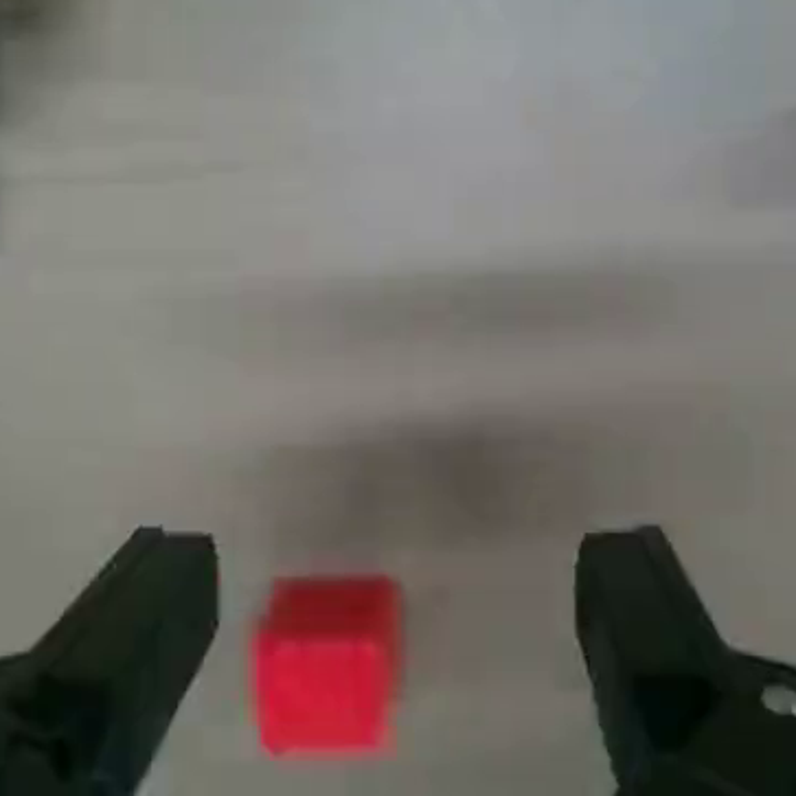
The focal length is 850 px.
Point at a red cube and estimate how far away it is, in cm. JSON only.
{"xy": [323, 661], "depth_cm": 30.8}
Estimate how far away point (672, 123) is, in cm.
33.2
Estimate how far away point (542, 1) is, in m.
0.328
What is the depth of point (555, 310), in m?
0.345
